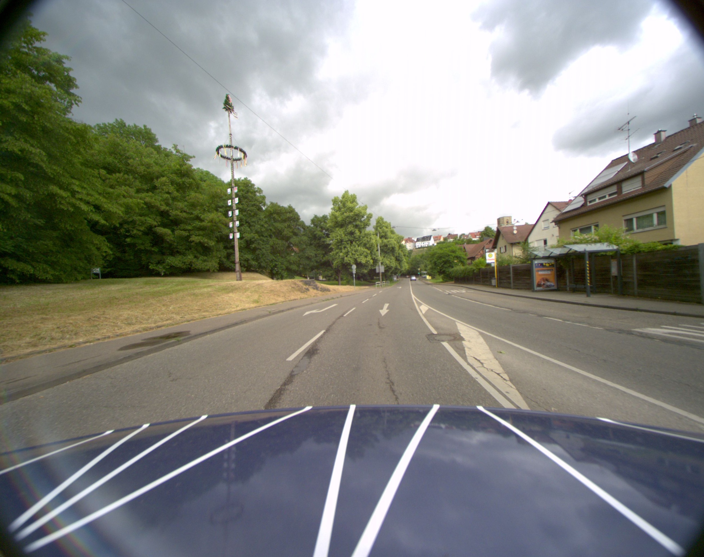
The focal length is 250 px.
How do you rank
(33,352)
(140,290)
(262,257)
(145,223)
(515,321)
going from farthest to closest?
(262,257), (145,223), (140,290), (515,321), (33,352)

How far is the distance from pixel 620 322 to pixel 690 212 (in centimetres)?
1772

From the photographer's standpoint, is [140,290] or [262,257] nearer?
[140,290]

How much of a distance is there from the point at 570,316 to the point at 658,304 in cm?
372

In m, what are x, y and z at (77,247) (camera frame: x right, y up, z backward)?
(-20.39, 2.47, -18.29)

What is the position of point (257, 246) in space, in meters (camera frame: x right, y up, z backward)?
(-14.84, 5.34, -38.10)

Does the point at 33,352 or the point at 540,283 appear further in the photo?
the point at 540,283

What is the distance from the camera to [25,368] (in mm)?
4875

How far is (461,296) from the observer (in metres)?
19.2

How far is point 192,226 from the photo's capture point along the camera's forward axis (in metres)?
28.5

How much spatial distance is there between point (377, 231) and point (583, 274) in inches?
1659

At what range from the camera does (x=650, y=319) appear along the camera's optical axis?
7878mm

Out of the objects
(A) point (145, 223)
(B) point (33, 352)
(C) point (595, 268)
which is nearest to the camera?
(B) point (33, 352)

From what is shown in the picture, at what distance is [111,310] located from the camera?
9.71 metres

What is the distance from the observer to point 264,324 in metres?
9.62

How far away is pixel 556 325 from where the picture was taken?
316 inches

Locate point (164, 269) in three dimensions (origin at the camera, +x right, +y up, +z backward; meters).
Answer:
(-21.44, 1.29, -28.11)

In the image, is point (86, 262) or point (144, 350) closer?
point (144, 350)

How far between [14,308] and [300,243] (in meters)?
44.8

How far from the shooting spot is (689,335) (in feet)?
19.6

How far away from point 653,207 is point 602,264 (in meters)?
9.83

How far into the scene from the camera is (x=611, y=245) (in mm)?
13000

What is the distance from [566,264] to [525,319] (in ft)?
33.7
